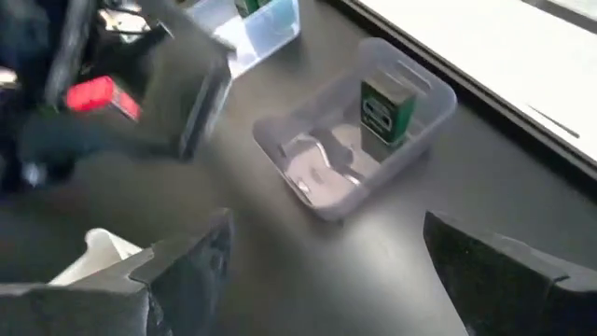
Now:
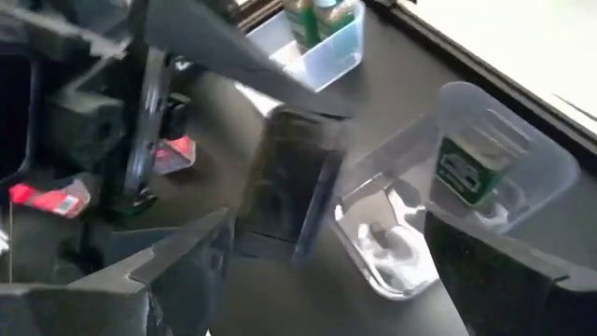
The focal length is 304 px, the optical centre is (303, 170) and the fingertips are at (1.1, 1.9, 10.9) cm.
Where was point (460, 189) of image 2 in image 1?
[379, 130]
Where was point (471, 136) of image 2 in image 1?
[381, 79]
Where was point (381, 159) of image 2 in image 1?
[315, 113]
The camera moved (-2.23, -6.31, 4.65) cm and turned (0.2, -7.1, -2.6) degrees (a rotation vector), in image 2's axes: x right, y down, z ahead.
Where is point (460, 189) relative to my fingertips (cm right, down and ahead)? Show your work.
Same point in image 1: (379, 130)
Lens distortion: small
With the camera's turn undone = (379, 130) rotated by (-0.2, 7.1, 2.6) degrees = (422, 134)
Parallax in y = 134 - 189 = -55 px
Pixels from centre = 134 - 170 = -36 px
Depth = (focal length · move down - pixels from centre · move ahead) / parallax = (304 · (-6.31) - (-36) · 4.65) / (-55) = (-1918.24 - (-167.4)) / (-55) = -1750.84 / (-55) = 31.8 cm
Right of the camera ≈ 16.6 cm
Down from the camera ≈ 2.0 cm
From the fingertips = (right, down, depth) - fingertips = (16.6, 2.0, 31.8) - (1.1, 1.9, 10.9) = (15.5, 0.1, 20.9) cm
Is that point where the fingertips would close? no
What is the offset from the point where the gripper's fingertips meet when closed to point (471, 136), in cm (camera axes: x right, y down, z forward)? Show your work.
Same point in image 1: (381, 79)
Lens distortion: small
With the camera's turn undone = (381, 79) rotated by (-0.2, 7.1, 2.6) degrees = (427, 81)
Parallax in y = 81 - 136 = -55 px
Pixels from centre = 81 - 170 = -89 px
Depth = (focal length · move down - pixels from centre · move ahead) / parallax = (304 · (-6.31) - (-89) · 4.65) / (-55) = (-1918.24 - (-413.85)) / (-55) = -1504.39 / (-55) = 27.4 cm
Right of the camera ≈ 15.3 cm
Down from the camera ≈ -3.1 cm
From the fingertips = (right, down, depth) - fingertips = (15.3, -3.1, 27.4) - (1.1, 1.9, 10.9) = (14.2, -5.0, 16.5) cm
Is that point where the fingertips would close? no
